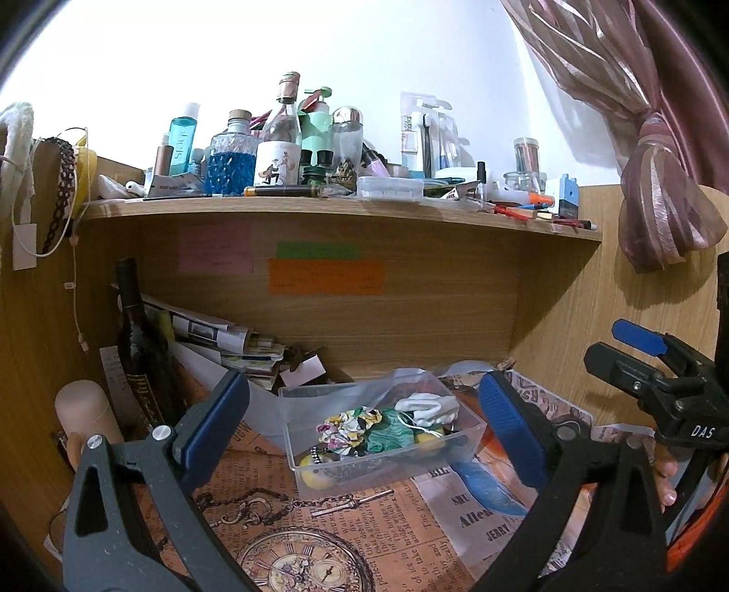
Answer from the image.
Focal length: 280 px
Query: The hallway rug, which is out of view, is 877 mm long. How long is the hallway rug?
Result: It is 877 mm long.
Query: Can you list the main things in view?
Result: There are bottles, a wooden shelf, a clear plastic bin with fabric items, stacked papers, a curtain, sticky notes and a gripper.
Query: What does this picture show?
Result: A gripper with blue pads reaches toward a clear plastic bin of bunched fabric items on a desk, beneath a wooden shelf crowded with bottles and small items.
Query: Camera-to-pixel (521, 486) range, in cm?
Result: Pixel (521, 486) sits about 26.7 centimetres away.
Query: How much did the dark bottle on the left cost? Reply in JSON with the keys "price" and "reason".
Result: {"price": null, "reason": "The photo can't show what the bottle cost."}
